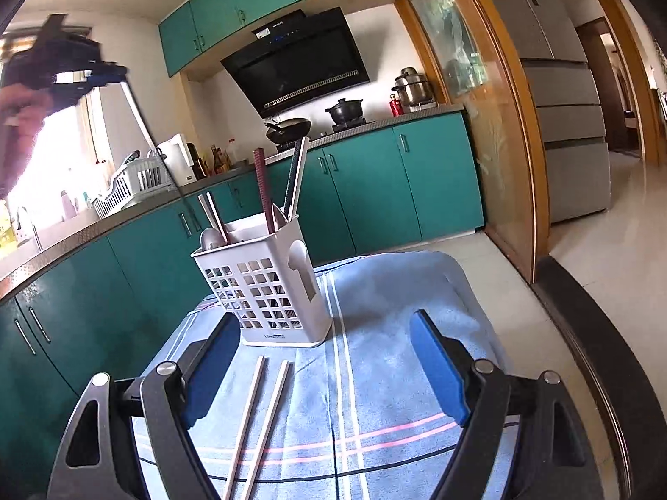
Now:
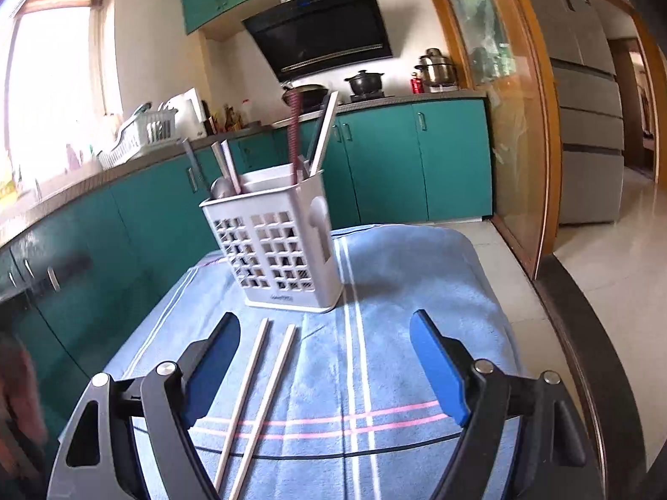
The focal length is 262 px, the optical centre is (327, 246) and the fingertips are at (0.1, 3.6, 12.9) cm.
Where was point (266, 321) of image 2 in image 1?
[262, 358]
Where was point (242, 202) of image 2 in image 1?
[228, 252]
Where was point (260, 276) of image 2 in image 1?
[252, 318]
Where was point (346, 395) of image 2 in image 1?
[336, 421]
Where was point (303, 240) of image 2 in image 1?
[285, 283]
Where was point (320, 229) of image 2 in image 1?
[301, 270]
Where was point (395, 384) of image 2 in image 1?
[381, 408]
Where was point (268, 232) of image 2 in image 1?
[254, 278]
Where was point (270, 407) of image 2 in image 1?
[268, 436]
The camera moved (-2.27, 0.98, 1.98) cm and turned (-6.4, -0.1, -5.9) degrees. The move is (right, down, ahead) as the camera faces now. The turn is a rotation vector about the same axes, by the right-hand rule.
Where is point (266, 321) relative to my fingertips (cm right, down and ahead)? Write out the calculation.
In image 1: (262, 358)
Lens distortion: too large to triangulate
Estimated depth ≈ 30.8 cm
Right of the camera ≈ -7.5 cm
Down from the camera ≈ 9.3 cm
Offset = (right, down, depth) - fingertips = (-7.5, 9.3, 30.8) - (0.1, 3.6, 12.9) = (-7.6, 5.7, 17.9) cm
Would closing now pinch that exact spot? no
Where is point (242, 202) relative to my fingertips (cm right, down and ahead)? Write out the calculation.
In image 1: (228, 252)
Lens distortion: too large to triangulate
Estimated depth ≈ 26.3 cm
Right of the camera ≈ -8.9 cm
Down from the camera ≈ -4.6 cm
Offset = (right, down, depth) - fingertips = (-8.9, -4.6, 26.3) - (0.1, 3.6, 12.9) = (-9.0, -8.2, 13.4) cm
Would closing now pinch that exact spot? no
